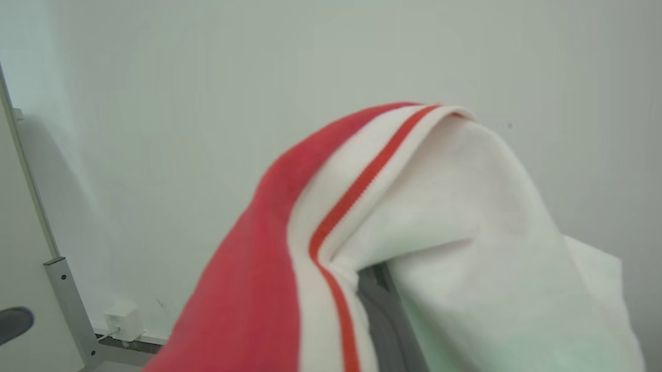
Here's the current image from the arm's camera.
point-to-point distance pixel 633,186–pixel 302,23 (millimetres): 616
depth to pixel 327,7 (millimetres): 564
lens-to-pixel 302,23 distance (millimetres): 584
